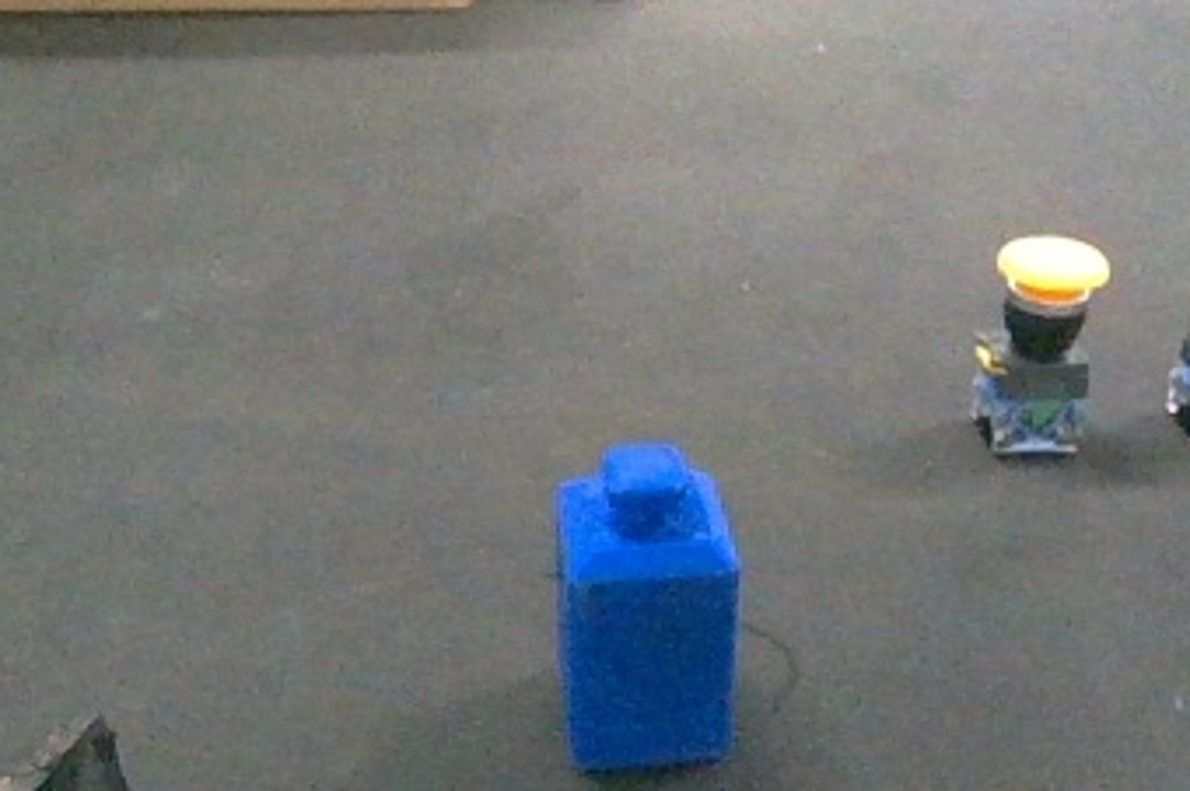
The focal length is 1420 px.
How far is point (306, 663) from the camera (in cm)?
44.9
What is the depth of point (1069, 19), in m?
1.116
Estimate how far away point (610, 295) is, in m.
0.683
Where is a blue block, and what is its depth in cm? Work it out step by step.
Location: (652, 568)
Endpoints: (560, 610), (735, 605)
Size in pixels = √((735 - 560)² + (610 - 605)²) = 175 px
Real size ≈ 4.6 cm
Distance = focal length × real size / size in pixels = 1420 × 4.6 / 175 = 37.3 cm
